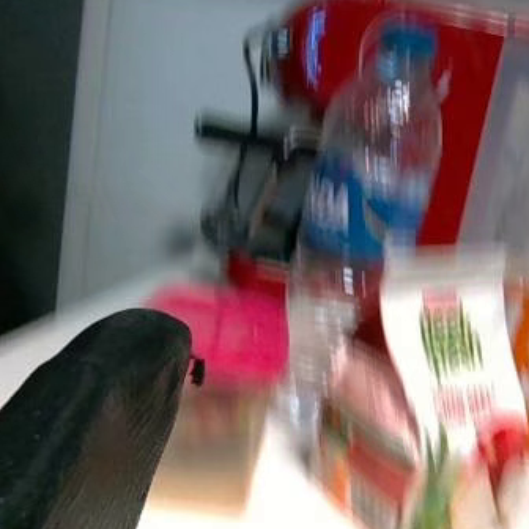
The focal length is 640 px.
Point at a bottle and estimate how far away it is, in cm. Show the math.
Position in the image: (380, 147)
Opposite edges: (308, 453), (408, 23)
Size in the image = √((408 − 308)² + (453 − 23)²) = 441 px
Actual size ≈ 22.1 cm
Distance = focal length × actual size / size in the image = 640 × 22.1 / 441 = 32.1 cm
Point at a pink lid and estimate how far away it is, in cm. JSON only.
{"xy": [236, 326], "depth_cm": 26.1}
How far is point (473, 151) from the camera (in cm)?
52.0
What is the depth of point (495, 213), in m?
0.538
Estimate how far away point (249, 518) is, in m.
0.247
